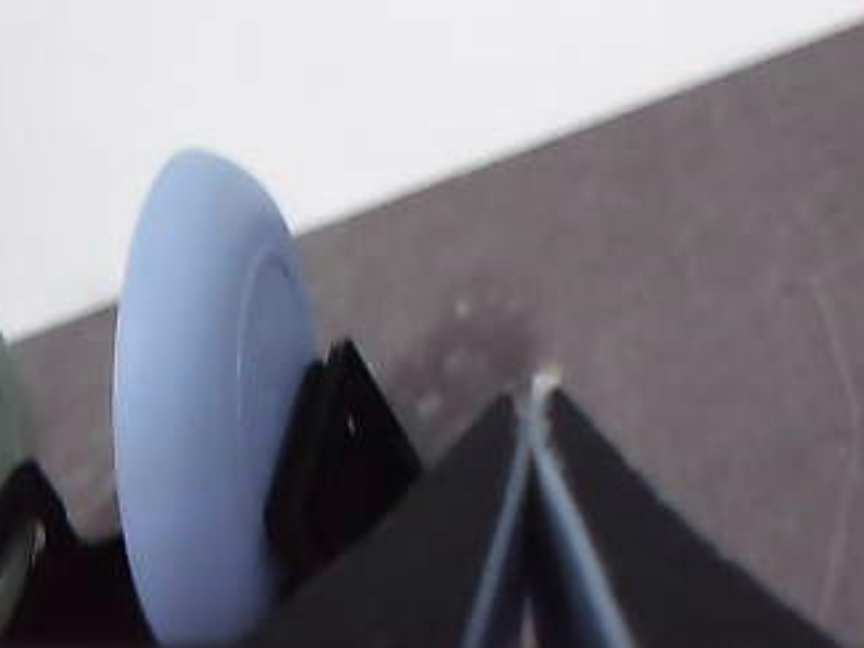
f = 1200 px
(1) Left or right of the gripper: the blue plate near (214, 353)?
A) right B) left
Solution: B)
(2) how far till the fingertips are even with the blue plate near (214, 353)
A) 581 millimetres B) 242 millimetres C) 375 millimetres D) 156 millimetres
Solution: B)
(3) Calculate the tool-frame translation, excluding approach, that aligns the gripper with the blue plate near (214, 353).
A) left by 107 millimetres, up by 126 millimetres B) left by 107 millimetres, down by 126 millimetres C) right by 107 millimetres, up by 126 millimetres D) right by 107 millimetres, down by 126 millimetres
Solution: B)
